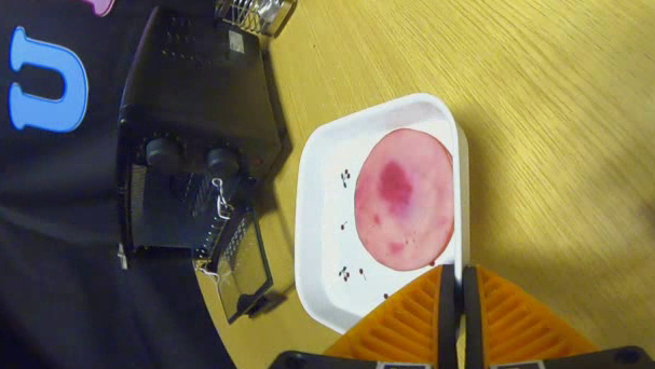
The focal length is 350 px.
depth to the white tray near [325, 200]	27.1 centimetres.
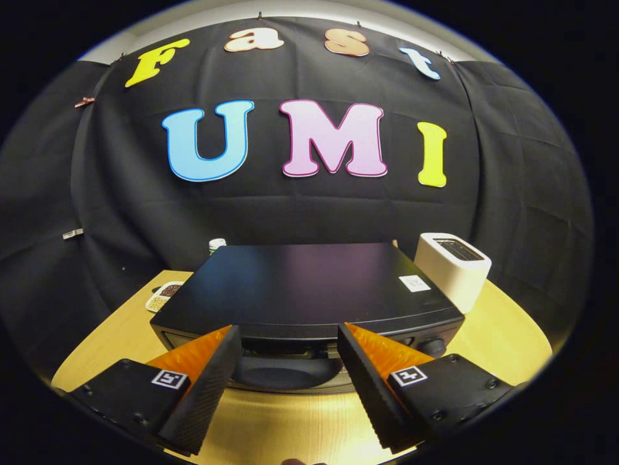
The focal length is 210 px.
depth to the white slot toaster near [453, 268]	35.9 centimetres.
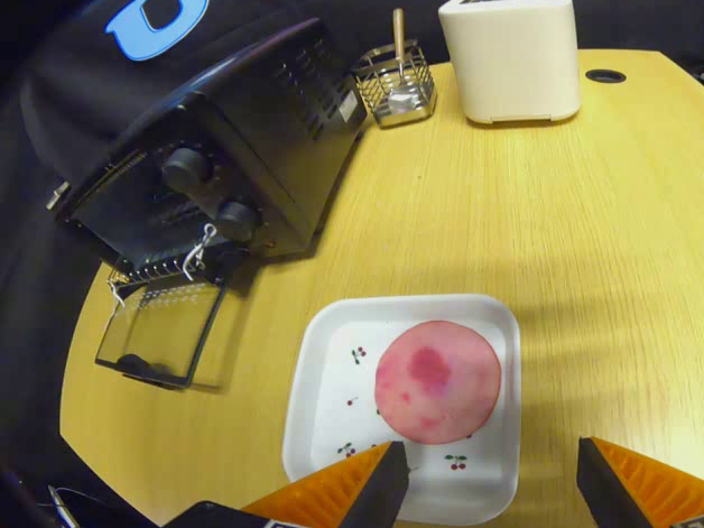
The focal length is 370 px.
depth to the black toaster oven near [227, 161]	24.6 centimetres.
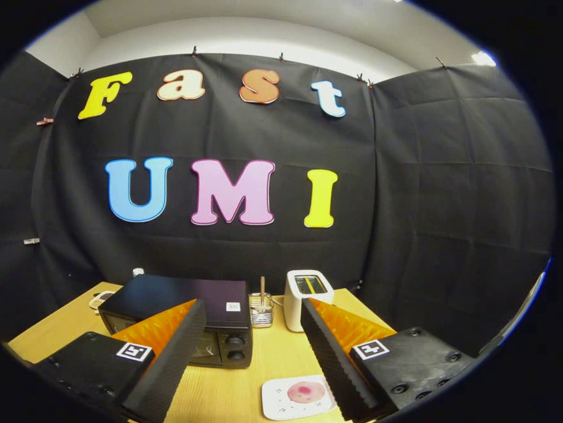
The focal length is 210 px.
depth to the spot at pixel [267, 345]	44.0 centimetres.
